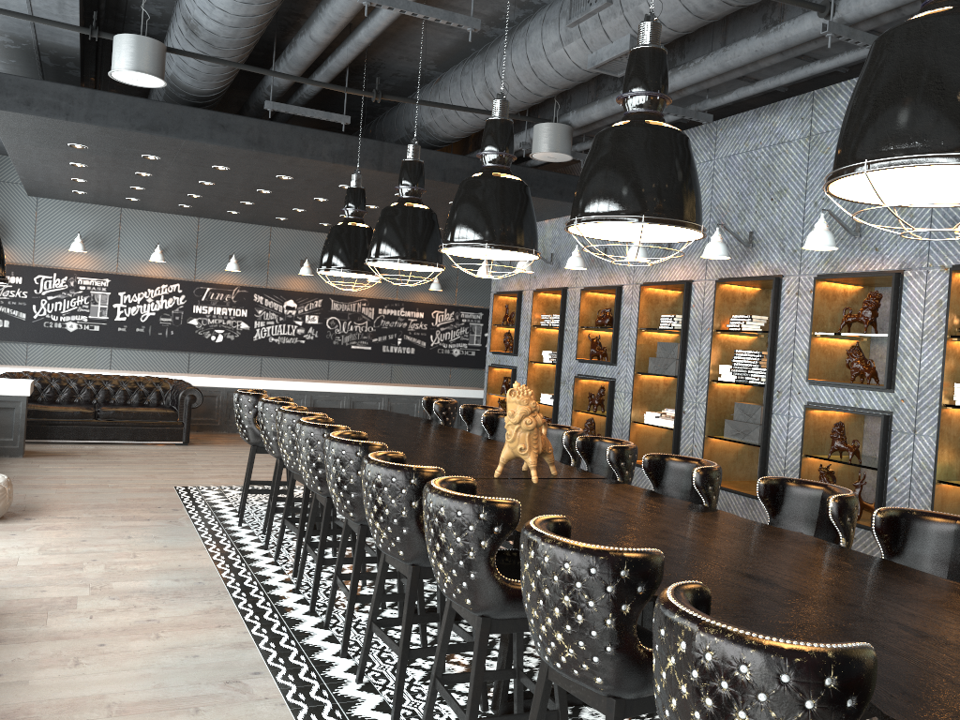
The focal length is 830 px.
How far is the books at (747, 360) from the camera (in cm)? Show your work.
Edge pixels: (732, 360), (767, 360)
Physical span ≈ 30.2 cm
Span in the image = 767 - 732 = 35 px
Distance = focal length · physical span / span in the image = 830 · 30.2 / 35 = 716.2 cm
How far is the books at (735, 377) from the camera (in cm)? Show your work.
Edge pixels: (718, 378), (748, 378)
Physical span ≈ 26.9 cm
Span in the image = 748 - 718 = 30 px
Distance = focal length · physical span / span in the image = 830 · 26.9 / 30 = 744.2 cm
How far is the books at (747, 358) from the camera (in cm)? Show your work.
Edge pixels: (733, 357), (767, 357)
Physical span ≈ 29.1 cm
Span in the image = 767 - 733 = 34 px
Distance = focal length · physical span / span in the image = 830 · 29.1 / 34 = 710.4 cm
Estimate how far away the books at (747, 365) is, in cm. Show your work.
Edge pixels: (733, 369), (766, 366)
Physical span ≈ 28.9 cm
Span in the image = √((766 - 733)² + (369 - 366)²) = 33 px
Distance = focal length · physical span / span in the image = 830 · 28.9 / 33 = 726.9 cm
